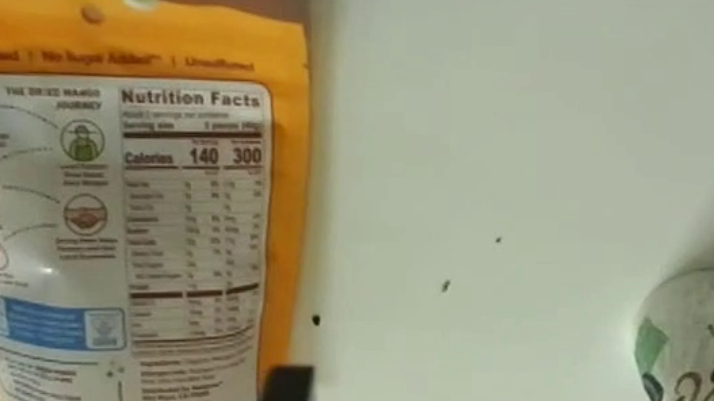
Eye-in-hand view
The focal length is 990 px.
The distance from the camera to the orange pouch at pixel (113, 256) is 36.0 centimetres.
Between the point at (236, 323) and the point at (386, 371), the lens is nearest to the point at (236, 323).
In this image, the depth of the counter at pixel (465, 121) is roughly 38.1 centimetres.
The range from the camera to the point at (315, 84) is 36.8 centimetres.
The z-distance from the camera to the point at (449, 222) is 40.2 centimetres.
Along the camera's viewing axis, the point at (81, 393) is 36.8 centimetres out.
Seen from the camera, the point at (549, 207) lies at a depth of 40.4 centimetres.
